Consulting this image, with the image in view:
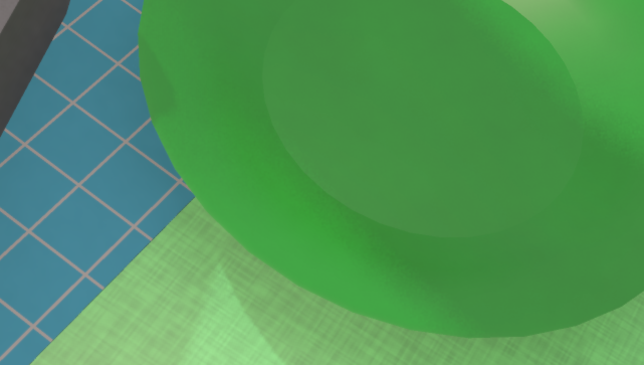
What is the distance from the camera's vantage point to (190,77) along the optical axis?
442 mm

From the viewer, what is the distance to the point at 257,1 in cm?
47.9

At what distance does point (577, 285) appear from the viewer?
42.5 centimetres

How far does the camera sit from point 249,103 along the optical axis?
1.486ft

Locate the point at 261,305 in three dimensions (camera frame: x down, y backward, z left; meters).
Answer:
(0.043, -0.416, 0.021)

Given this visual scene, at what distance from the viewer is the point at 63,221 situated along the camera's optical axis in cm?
41.7

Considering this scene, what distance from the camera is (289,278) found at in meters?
0.397

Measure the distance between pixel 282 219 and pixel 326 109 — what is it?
0.062 m

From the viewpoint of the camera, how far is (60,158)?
431 millimetres

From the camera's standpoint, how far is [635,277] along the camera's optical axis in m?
0.428

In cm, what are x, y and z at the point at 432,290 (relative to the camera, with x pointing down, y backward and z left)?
(3.8, -41.5, -3.9)

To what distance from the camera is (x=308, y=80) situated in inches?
18.42

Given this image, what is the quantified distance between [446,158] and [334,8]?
0.082 metres

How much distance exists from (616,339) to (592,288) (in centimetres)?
2.8

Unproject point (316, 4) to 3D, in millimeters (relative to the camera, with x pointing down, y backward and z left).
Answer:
(-74, -490, 2)
